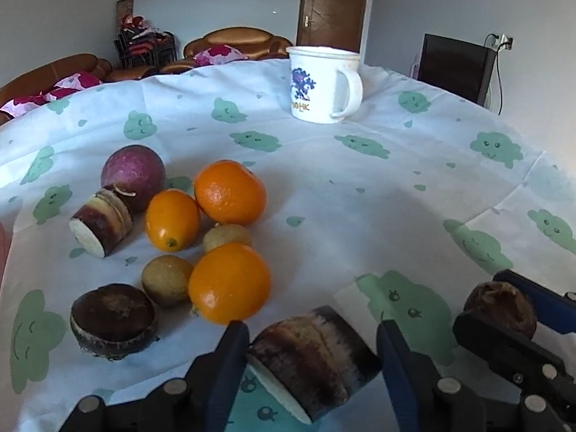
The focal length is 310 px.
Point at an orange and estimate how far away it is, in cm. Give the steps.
Location: (230, 279)
Edge pixels: (208, 252), (250, 316)
Span in pixels = √((250 − 208)² + (316 − 252)²) = 77 px
Real span ≈ 3.5 cm
Depth = focal length × real span ÷ span in pixels = 310 × 3.5 ÷ 77 = 14.1 cm
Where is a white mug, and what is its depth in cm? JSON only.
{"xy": [325, 78], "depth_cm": 32.8}
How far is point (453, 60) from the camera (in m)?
1.282
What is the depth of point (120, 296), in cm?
11.7
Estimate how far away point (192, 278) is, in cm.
12.9
